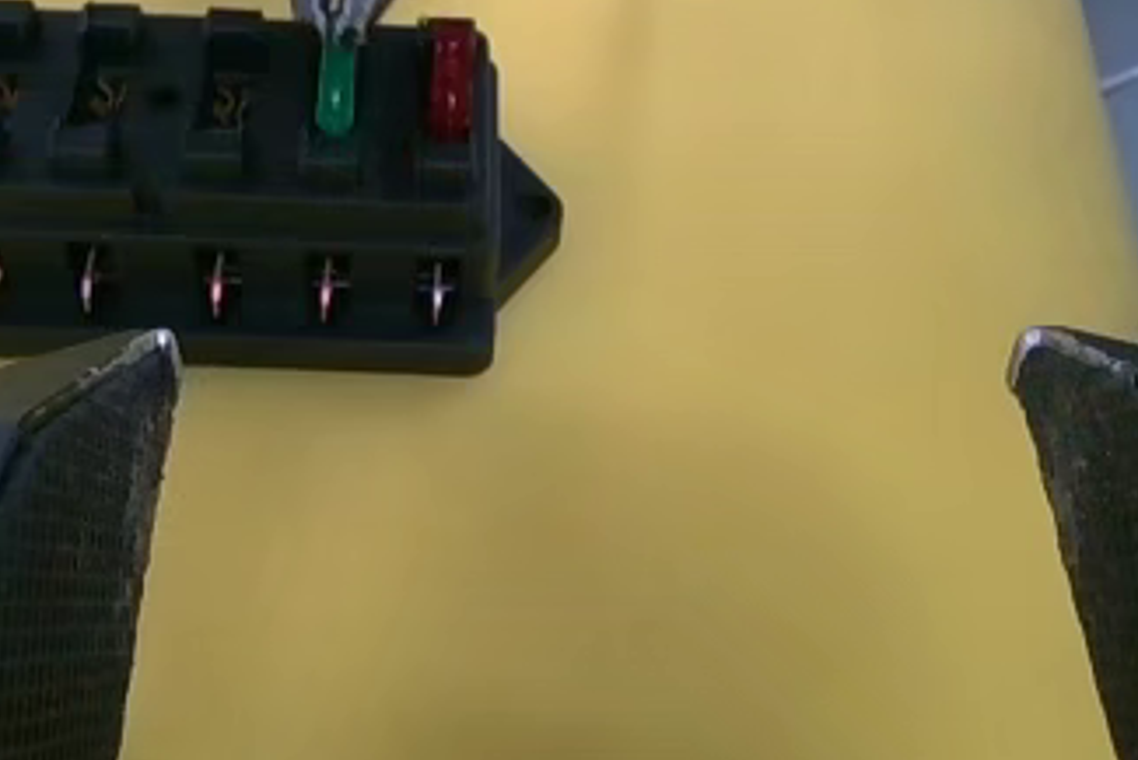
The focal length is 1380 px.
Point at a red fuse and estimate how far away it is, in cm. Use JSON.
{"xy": [453, 61], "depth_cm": 17.8}
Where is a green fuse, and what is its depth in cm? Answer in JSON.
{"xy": [337, 68], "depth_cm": 17.4}
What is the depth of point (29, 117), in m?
0.18
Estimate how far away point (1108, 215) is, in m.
0.22
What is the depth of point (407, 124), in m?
0.18
